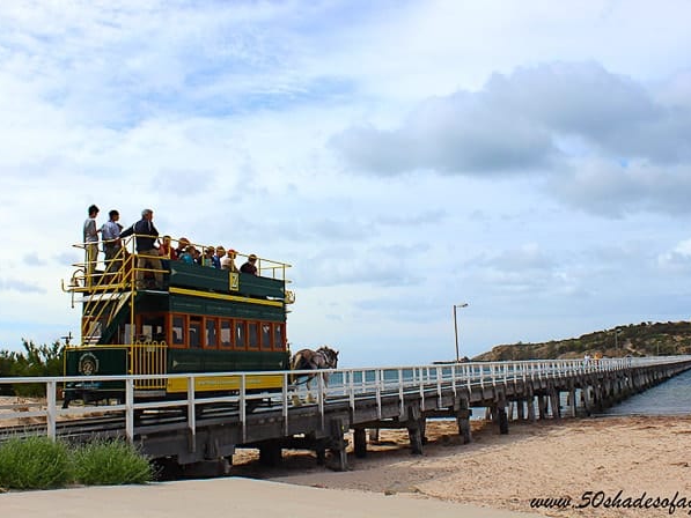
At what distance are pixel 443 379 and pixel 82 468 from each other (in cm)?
1677

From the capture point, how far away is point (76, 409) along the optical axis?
11199mm

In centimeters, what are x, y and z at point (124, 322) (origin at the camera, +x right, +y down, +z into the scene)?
(-438, 125, 1543)

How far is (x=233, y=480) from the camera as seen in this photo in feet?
36.0

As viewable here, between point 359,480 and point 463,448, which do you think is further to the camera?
point 463,448

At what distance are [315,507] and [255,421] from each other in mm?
6857

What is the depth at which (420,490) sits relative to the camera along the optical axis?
14781mm

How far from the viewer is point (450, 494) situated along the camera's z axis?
14.5m

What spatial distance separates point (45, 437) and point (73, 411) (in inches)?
39.0

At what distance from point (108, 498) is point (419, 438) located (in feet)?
49.9

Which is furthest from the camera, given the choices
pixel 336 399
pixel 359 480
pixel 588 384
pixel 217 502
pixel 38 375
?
pixel 588 384

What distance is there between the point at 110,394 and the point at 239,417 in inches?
96.8

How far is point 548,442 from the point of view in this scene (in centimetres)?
2551

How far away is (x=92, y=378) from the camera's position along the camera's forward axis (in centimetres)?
1153

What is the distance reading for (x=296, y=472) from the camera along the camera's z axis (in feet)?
59.4

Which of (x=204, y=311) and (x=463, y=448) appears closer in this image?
(x=204, y=311)

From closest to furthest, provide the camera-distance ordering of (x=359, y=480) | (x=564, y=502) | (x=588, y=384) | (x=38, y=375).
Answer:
(x=564, y=502) → (x=359, y=480) → (x=38, y=375) → (x=588, y=384)

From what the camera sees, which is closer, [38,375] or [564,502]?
[564,502]

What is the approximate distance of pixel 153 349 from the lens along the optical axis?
50.1ft

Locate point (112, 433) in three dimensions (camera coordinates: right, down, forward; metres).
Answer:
(-3.56, 2.66, 11.90)

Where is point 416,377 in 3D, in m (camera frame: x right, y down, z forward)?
(2.20, 3.70, 24.44)

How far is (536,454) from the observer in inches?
856

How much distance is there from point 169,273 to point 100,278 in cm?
158
